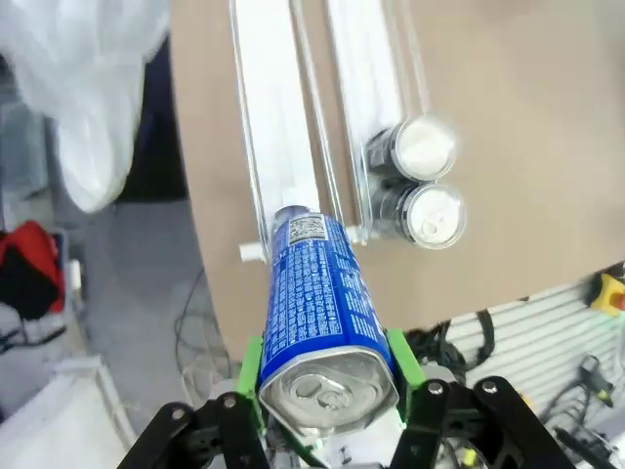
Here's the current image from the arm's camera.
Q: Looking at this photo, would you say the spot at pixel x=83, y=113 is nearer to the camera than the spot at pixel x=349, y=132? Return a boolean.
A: False
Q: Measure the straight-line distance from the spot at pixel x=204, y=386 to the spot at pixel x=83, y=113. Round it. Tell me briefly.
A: My estimate is 115 cm.
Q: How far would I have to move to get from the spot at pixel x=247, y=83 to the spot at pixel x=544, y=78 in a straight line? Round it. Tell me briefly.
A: That's roughly 43 cm.
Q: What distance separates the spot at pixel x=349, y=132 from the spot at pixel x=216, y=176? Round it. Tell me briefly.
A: ~17 cm
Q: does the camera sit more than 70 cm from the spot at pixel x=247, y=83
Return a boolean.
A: False
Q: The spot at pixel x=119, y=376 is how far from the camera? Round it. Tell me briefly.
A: Depth: 135 cm.
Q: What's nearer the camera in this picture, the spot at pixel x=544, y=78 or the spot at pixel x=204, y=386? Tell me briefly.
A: Closer: the spot at pixel x=544, y=78
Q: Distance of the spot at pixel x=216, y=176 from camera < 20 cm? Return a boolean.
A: False
